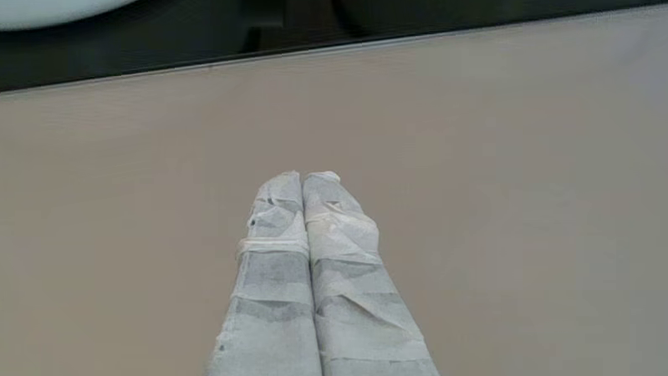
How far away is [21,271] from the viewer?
259 millimetres

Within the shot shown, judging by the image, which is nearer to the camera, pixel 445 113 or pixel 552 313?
pixel 552 313

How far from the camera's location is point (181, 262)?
26.3 centimetres

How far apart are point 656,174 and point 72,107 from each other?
13.55 inches

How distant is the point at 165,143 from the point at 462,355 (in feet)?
0.671

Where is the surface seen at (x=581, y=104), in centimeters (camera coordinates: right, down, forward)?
(14.0, -4.7, 33.9)

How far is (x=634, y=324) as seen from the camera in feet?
0.802

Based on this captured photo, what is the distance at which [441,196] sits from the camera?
293mm

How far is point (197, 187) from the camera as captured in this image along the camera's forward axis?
0.297 metres

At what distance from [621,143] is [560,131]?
0.100ft

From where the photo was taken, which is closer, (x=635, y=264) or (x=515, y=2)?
(x=635, y=264)

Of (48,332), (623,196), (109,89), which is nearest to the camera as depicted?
(48,332)

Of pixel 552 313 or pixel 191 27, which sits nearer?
pixel 552 313

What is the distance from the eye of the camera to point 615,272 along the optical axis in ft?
0.861

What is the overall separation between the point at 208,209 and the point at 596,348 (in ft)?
0.624

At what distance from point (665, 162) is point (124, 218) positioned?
0.286m

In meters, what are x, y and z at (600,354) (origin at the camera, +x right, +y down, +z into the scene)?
(0.108, 0.069, 0.235)

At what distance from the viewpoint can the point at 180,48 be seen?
1.272ft

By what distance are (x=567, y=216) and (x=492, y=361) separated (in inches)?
3.58

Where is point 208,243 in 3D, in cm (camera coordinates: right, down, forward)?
(-6.5, 2.8, 27.1)

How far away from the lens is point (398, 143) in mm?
320

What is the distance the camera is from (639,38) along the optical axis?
38.2 cm

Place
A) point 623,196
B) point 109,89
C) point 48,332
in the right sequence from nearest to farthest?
point 48,332
point 623,196
point 109,89
